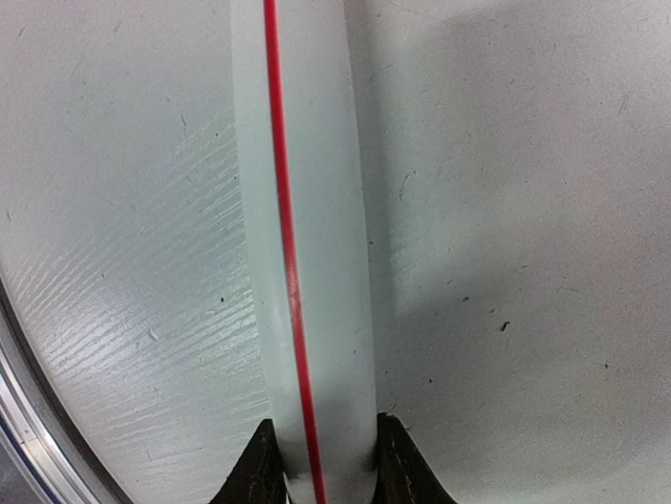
Query: Judging from the image, how far is point (413, 302) from point (185, 483), in m? Digits only.
Result: 0.128
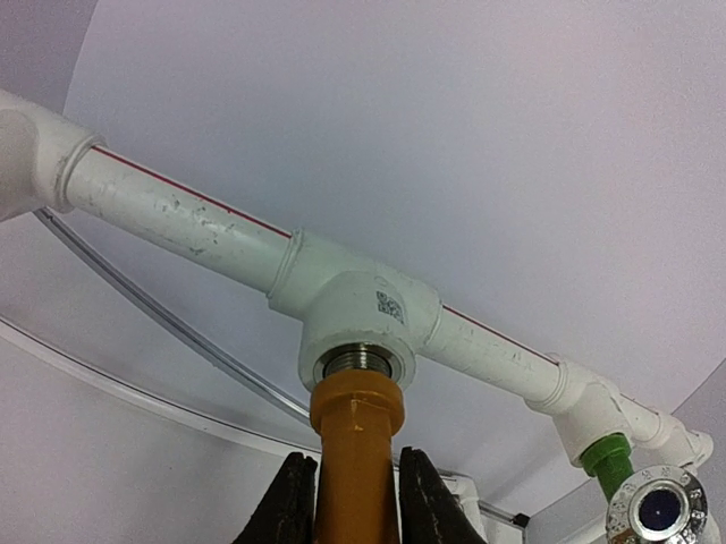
Query: Judging from the image, how far is point (148, 164) from point (580, 16), in m? Digits only.
Result: 0.622
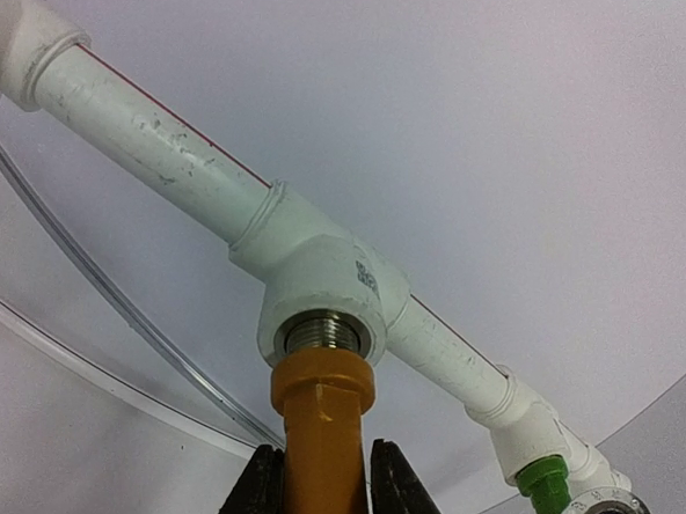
Query: Judging from the image, how far is point (358, 228) from point (432, 265), in m? Digits only.
Result: 0.101
